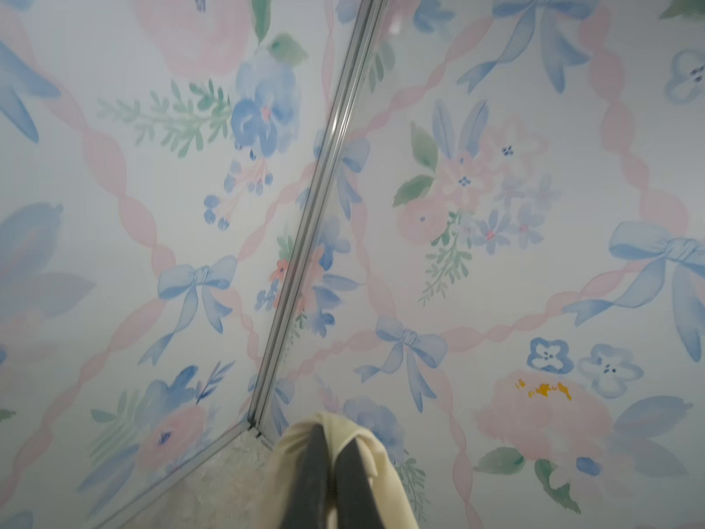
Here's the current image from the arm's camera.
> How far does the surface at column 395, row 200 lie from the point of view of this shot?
58.8 cm
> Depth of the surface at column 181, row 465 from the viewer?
57.0 cm
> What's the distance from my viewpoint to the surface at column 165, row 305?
42.5 cm
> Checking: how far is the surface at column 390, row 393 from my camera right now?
62.0 cm
